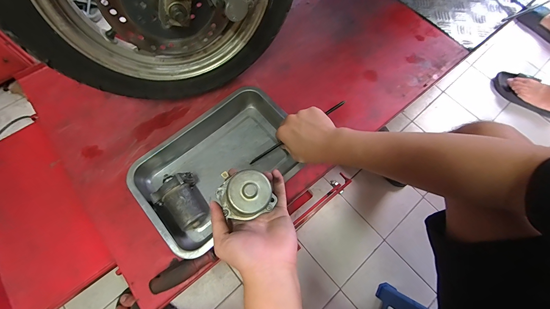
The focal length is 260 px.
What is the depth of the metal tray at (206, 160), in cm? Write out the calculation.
Endpoints: (144, 213), (286, 113)
True size ~ 33.3 cm
Size in the image = sqrt((286 - 144)**2 + (213 - 113)**2) = 174 px
Distance = focal length * true size / size in the image = 260 * 33.3 / 174 = 49.8 cm
